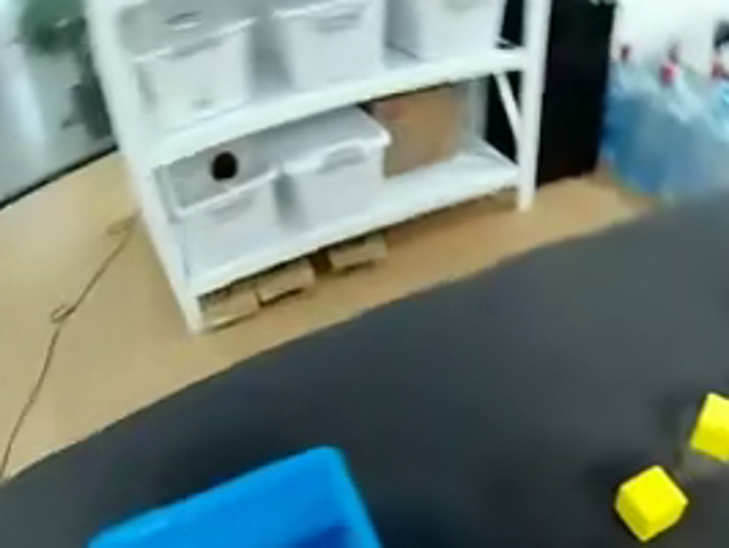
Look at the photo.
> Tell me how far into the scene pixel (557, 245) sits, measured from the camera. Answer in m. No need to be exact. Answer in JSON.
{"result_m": 0.54}
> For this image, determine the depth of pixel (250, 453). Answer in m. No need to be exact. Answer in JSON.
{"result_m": 0.40}
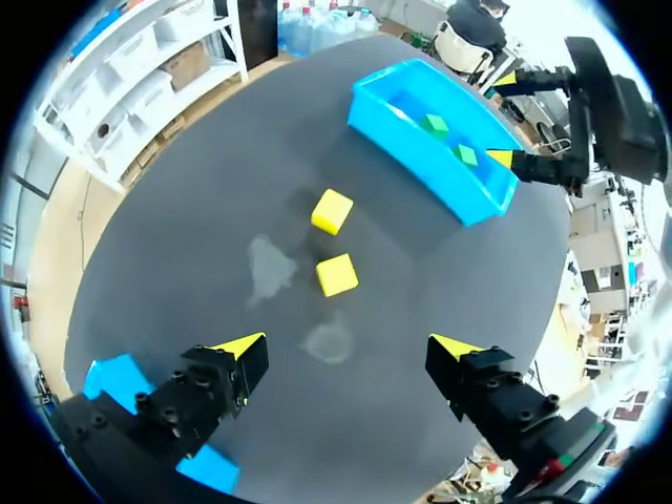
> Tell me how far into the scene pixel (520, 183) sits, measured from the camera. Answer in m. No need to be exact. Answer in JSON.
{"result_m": 0.32}
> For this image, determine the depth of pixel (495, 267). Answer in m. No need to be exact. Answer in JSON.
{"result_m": 0.27}
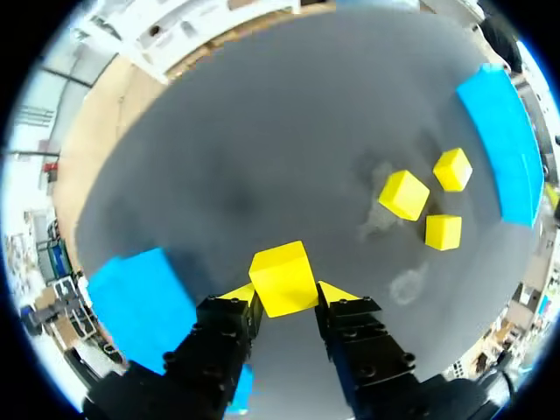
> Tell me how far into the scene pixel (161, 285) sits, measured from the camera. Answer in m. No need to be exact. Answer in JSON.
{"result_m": 0.14}
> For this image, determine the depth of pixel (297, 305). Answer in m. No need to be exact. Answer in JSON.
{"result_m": 0.10}
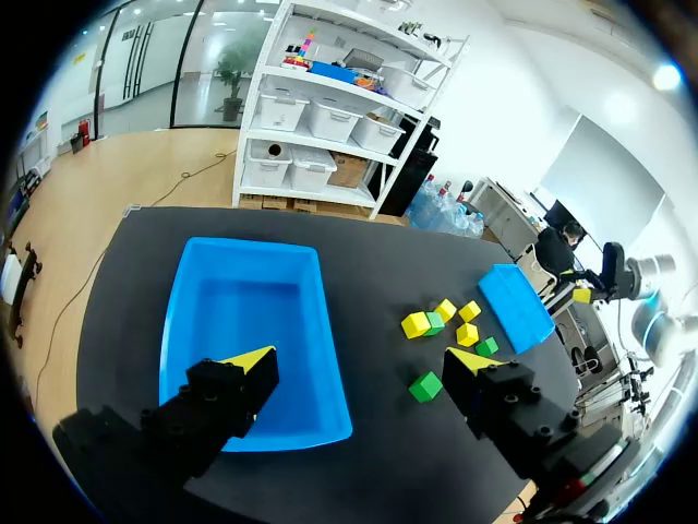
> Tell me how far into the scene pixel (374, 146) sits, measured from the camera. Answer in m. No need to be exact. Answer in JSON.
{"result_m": 1.39}
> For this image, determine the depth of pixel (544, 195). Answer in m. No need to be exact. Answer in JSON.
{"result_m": 2.47}
